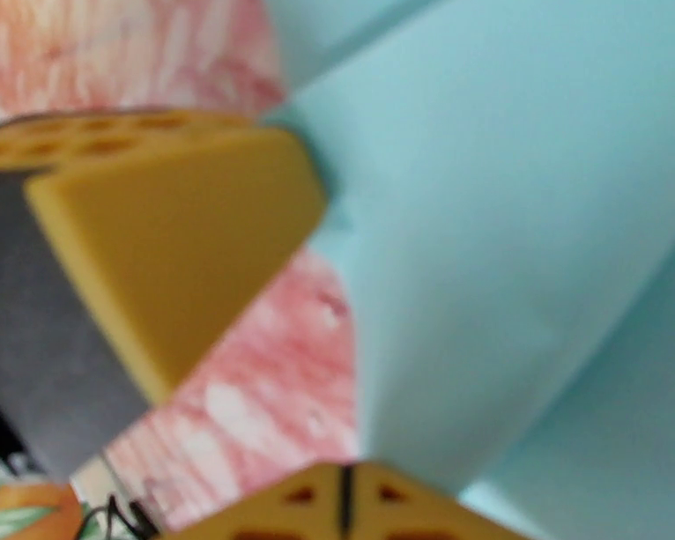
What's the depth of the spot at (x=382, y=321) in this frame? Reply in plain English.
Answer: Looks like 9.1 cm.
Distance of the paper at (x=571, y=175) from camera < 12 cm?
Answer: Yes
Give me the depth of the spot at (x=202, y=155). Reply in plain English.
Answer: Close to 7.5 cm.
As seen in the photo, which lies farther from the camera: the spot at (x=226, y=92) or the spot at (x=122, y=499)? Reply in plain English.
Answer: The spot at (x=122, y=499), I'd say.
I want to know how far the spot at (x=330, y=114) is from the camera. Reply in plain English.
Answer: It's roughly 8.6 cm from the lens.
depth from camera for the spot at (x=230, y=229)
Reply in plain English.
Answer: Roughly 7.8 cm.
